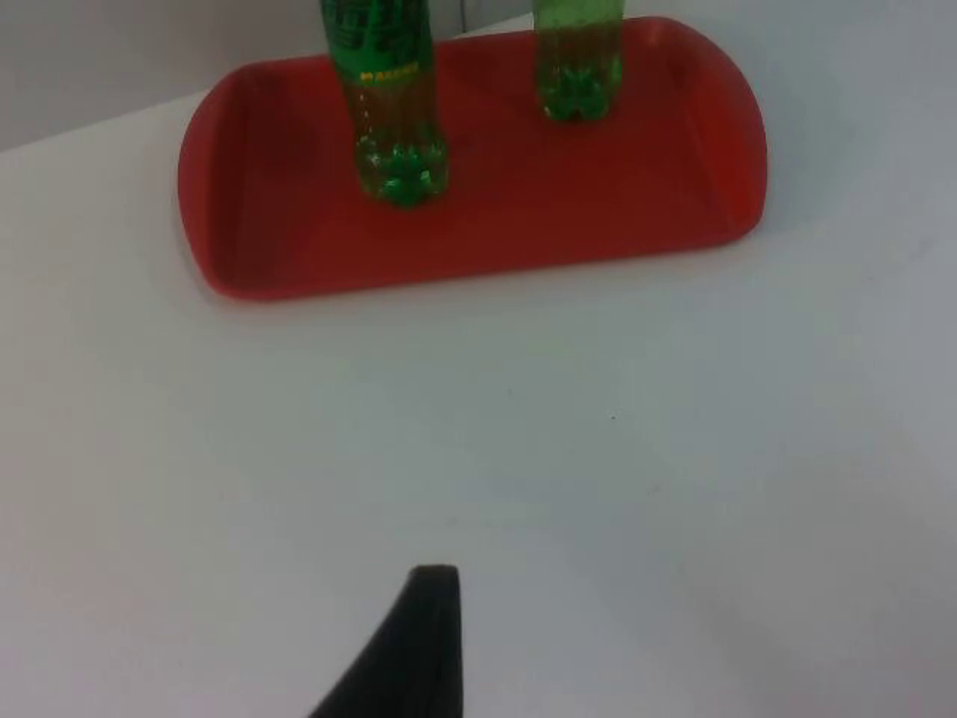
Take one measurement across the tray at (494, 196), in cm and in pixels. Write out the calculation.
True size: about 38.3 cm
Edges: (178, 192), (762, 122)
Size in pixels = sqrt((762 - 178)^2 + (192 - 122)^2) = 588 px
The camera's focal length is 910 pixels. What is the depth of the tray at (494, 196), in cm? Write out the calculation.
Depth = focal length * true size / size in pixels = 910 * 38.3 / 588 = 59.3 cm
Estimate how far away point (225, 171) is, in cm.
62.0
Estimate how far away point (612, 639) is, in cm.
41.7
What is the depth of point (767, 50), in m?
0.712
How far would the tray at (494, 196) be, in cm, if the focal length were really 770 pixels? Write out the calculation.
Depth = focal length * true size / size in pixels = 770 * 38.3 / 588 = 50.2 cm
